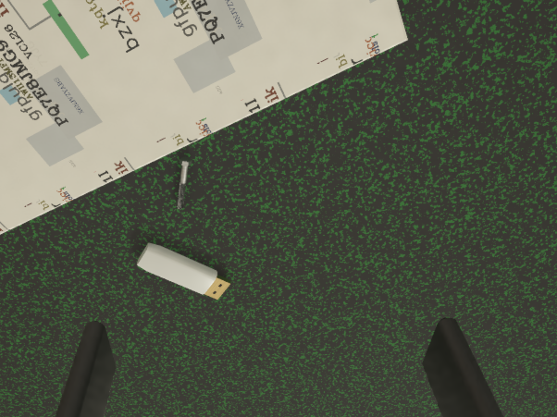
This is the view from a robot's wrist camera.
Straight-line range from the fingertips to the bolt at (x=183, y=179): 116 millimetres.
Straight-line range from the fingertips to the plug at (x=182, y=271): 134 millimetres.
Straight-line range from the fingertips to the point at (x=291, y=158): 115 millimetres.
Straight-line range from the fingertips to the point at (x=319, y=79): 90 millimetres.
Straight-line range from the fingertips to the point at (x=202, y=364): 198 millimetres.
